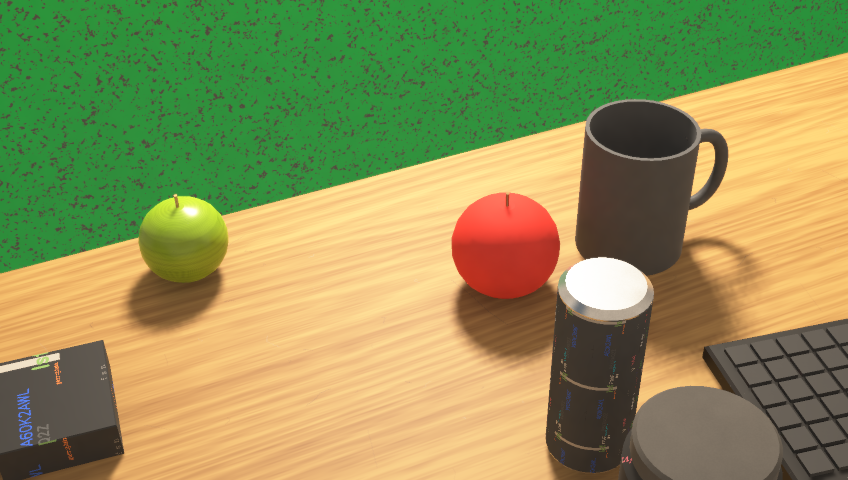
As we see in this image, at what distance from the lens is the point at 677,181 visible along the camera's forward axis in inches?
30.40

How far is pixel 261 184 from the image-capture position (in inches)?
51.65

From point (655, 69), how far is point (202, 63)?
620mm

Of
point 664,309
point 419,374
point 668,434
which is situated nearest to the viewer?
point 668,434

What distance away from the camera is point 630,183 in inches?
30.25

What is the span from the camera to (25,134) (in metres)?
1.151

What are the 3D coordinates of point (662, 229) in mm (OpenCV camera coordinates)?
(173, -8, 795)

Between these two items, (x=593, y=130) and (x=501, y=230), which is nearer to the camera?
(x=501, y=230)

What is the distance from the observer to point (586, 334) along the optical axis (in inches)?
23.60

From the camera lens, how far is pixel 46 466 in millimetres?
674

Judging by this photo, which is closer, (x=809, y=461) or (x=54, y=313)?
(x=809, y=461)

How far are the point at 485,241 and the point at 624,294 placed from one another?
6.84 inches

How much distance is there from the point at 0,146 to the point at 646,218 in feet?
2.326

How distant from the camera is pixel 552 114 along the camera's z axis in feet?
4.722

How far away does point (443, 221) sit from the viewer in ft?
2.873

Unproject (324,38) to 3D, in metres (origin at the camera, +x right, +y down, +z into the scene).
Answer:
(-0.112, -0.227, 1.233)

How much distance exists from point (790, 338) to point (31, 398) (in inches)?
19.65

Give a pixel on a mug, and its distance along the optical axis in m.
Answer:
(641,190), 0.770 m
